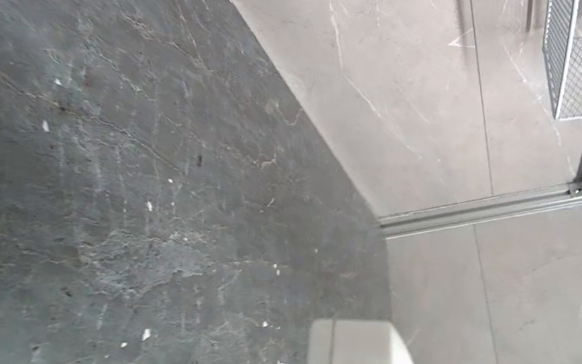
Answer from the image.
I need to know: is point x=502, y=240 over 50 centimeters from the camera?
Yes

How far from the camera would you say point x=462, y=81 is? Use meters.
0.567

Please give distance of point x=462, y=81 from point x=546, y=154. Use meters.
0.276

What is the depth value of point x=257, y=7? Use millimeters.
485

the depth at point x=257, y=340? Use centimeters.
37.6

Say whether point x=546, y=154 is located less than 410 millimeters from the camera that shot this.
No

